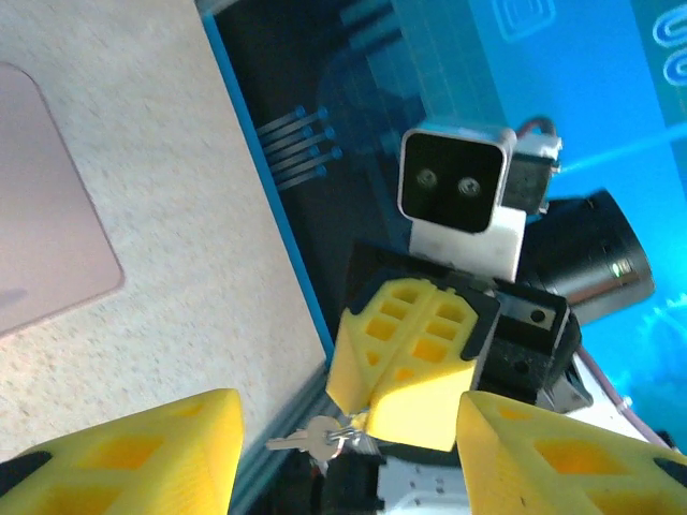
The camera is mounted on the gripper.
Prompt: point 388,267 vs the small silvery key at 308,438, which is further away
Response: Probably point 388,267.

Prompt: Am I right that point 200,129 is closer to the camera than point 450,191, or not?
Response: No.

Prompt: How do point 218,159 and point 195,401 compare, which is closer to the camera?
Response: Point 195,401 is nearer the lens.

Prompt: Tell me the distance from the viewpoint to point 423,27. Round it.
Response: It's about 66 centimetres away.

Prompt: Find the distance between point 664,289 and the camera. Round it.
Response: Roughly 62 centimetres from the viewpoint.

